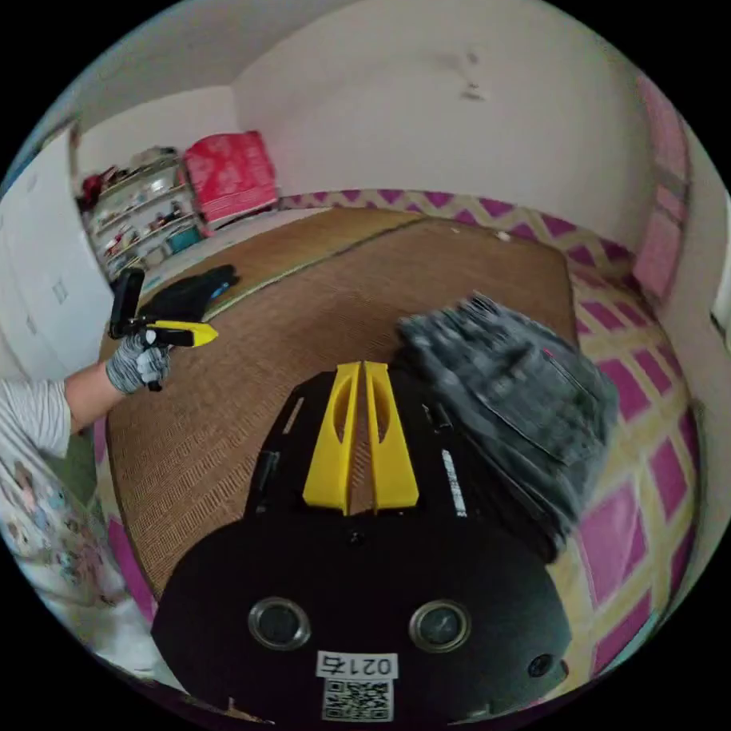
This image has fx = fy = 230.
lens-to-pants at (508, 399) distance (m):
0.34
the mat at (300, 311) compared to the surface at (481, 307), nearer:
surface at (481, 307)
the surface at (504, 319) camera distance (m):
0.44
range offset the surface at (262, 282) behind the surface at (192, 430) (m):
0.49
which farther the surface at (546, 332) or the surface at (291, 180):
surface at (291, 180)
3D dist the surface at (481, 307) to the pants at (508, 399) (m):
0.23
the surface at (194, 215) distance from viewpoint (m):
2.10
